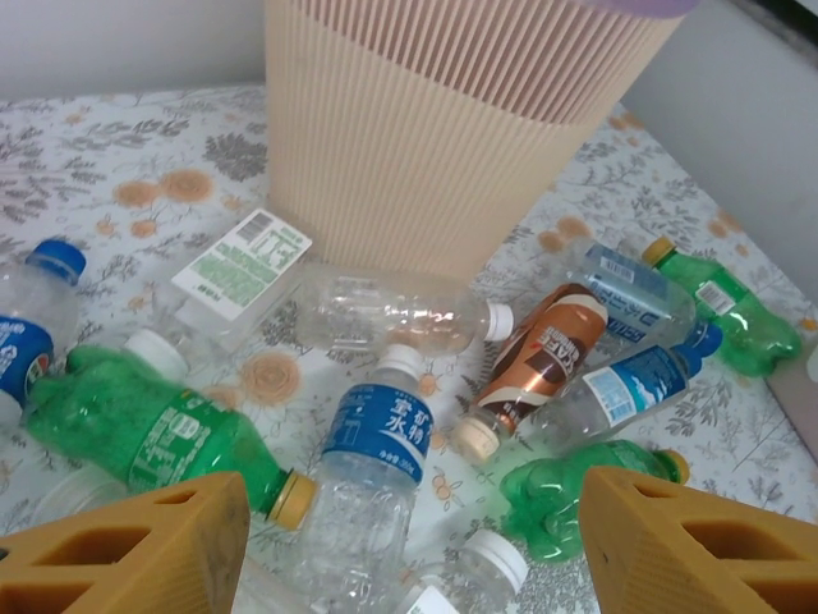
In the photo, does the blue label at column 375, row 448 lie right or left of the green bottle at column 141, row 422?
right

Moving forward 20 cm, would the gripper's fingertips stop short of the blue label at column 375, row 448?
no

